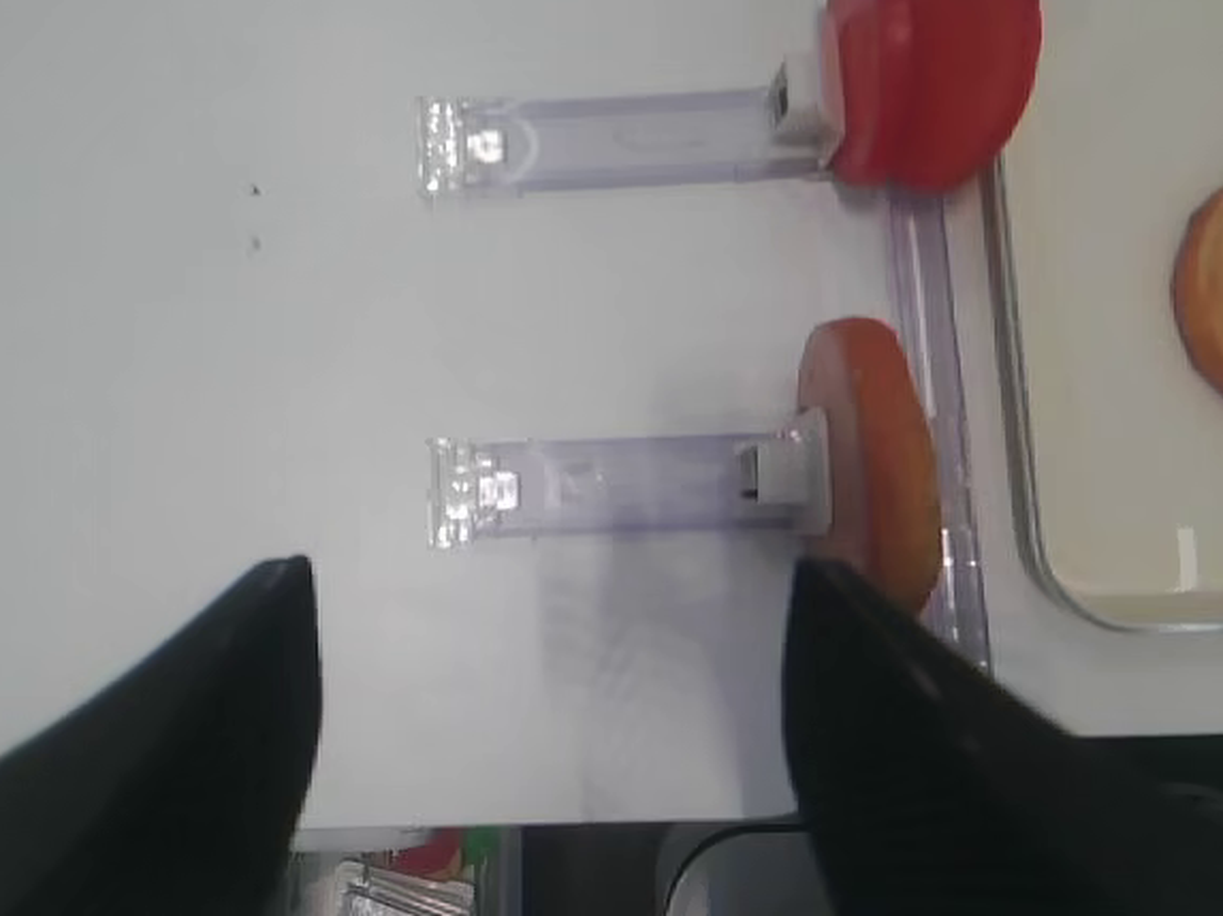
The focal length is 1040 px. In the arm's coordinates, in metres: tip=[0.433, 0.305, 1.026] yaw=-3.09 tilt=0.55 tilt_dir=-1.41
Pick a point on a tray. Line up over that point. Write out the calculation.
Tray: pixel (1115, 152)
Where the gripper would land: (593, 554)
Error right in the image ≈ 0.189 m
Error up in the image ≈ 0.140 m
Image right, in the arm's axes = (cos(yaw), sin(yaw)) = (cos(-3.09), sin(-3.09)) = (-0.999, -0.052)
Image up, in the arm's axes = (-sin(yaw), cos(yaw)) = (0.052, -0.999)
Move = error right × image right + error up × image up = 0.189 × (-0.999, -0.052) + 0.140 × (0.052, -0.999) = (-0.182, -0.150) m
New position = tip + move = (0.433, 0.305) + (-0.182, -0.150) = (0.251, 0.155) m
Distance to move = √((-0.182)² + (-0.150)²) = 0.236 m
Already lined up (within 0.02 m)? 0.236 ≥ 0.02, so no
